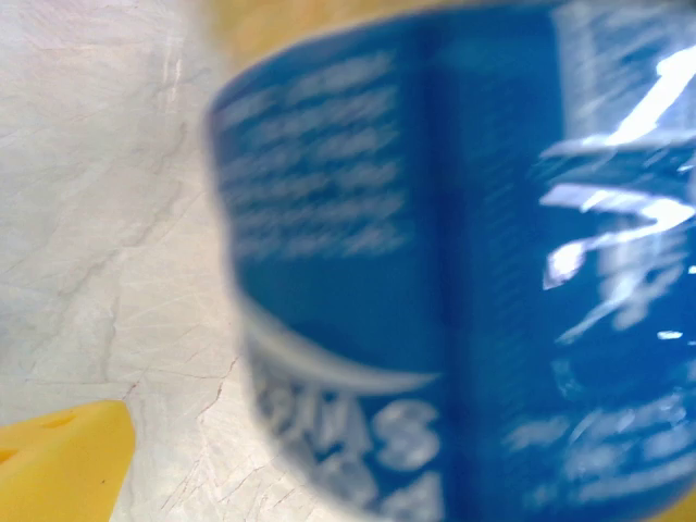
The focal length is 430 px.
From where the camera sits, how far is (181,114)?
0.463m

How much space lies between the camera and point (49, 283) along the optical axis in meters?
0.290

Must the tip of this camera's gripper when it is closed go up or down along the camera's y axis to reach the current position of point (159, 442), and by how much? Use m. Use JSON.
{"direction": "down", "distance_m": 0.074}

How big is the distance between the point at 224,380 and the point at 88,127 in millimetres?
277

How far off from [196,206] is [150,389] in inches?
6.96

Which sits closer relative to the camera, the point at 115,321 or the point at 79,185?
the point at 115,321

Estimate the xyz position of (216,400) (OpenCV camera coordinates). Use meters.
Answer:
(-0.084, 0.093, 0.287)

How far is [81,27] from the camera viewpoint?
0.488 meters

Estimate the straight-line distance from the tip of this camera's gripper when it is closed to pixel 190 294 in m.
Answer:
0.265

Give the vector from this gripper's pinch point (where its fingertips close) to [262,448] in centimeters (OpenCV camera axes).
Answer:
(-5.3, 8.7, 18.6)

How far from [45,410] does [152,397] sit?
0.057 metres

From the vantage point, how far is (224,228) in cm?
38.6

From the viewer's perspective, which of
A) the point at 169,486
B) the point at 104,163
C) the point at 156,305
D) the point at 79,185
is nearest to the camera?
the point at 169,486

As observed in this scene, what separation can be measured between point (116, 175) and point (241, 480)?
27.5 cm

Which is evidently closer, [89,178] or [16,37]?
[89,178]

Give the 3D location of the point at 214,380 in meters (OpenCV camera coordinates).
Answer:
(-0.088, 0.082, 0.295)

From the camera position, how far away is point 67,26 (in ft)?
1.575

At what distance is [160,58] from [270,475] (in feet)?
1.603

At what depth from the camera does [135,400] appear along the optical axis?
0.266 meters

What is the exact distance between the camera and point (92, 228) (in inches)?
13.01

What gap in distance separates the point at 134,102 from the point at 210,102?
0.086 m

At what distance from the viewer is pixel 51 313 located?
27.8 centimetres

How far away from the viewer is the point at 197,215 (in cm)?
38.2

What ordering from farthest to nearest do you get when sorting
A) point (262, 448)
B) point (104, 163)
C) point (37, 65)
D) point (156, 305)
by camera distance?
point (37, 65) > point (104, 163) > point (156, 305) > point (262, 448)

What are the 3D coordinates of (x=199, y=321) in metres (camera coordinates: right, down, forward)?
(-0.106, 0.044, 0.318)

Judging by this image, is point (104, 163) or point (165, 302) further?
point (104, 163)
